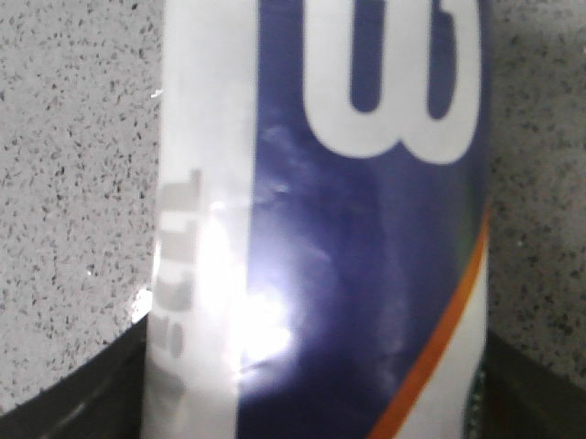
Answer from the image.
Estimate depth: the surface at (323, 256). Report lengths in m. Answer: Approximately 0.074 meters.
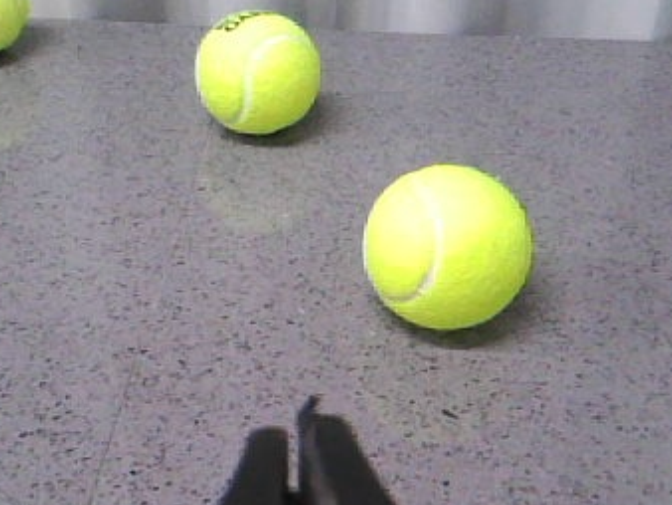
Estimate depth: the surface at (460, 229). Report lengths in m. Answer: Approximately 0.372 meters.
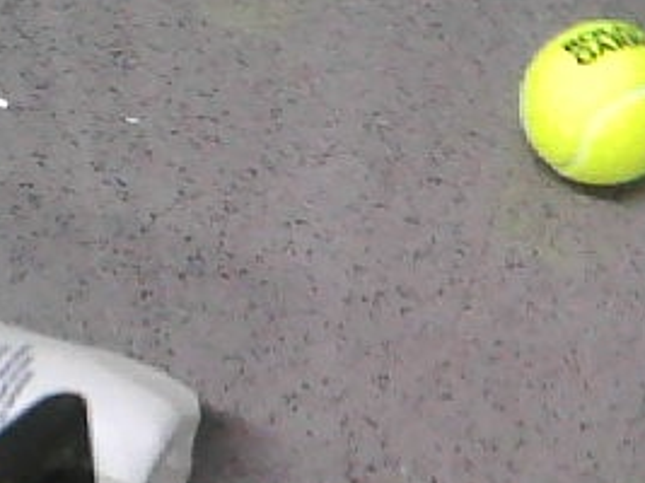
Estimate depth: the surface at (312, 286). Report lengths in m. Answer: Approximately 0.459 meters.
